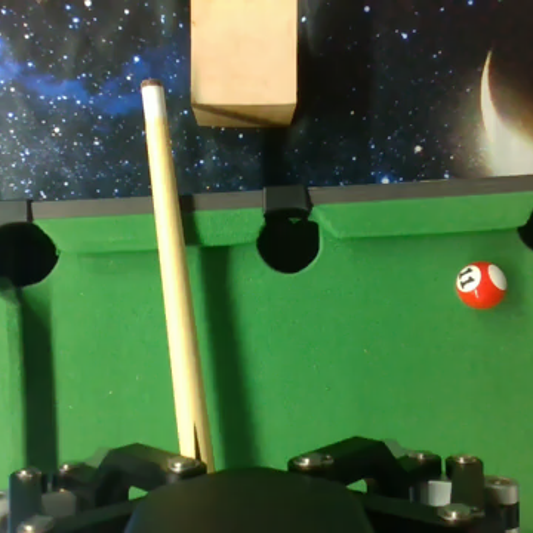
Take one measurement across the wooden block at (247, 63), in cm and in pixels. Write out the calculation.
Actual size ≈ 5.7 cm
Edge pixels: (191, 63), (296, 63)
Apparent size = 296 - 191 = 105 px
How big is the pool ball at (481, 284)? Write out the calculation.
Actual size ≈ 2.4 cm
Edge pixels: (481, 262), (481, 308)
Apparent size = 308 - 262 = 46 px
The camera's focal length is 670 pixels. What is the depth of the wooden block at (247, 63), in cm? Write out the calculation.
Depth = focal length · actual size / apparent size = 670 · 5.7 / 105 = 36.4 cm
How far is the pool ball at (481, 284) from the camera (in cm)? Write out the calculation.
Depth = focal length · actual size / apparent size = 670 · 2.4 / 46 = 35.0 cm
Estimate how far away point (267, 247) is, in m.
0.376
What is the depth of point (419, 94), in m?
0.425
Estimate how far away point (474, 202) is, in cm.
35.2
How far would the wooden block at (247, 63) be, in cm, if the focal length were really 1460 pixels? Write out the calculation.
Depth = focal length · actual size / apparent size = 1460 · 5.7 / 105 = 79.3 cm
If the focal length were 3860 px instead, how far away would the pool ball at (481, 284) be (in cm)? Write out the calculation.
Depth = focal length · actual size / apparent size = 3860 · 2.4 / 46 = 201.4 cm
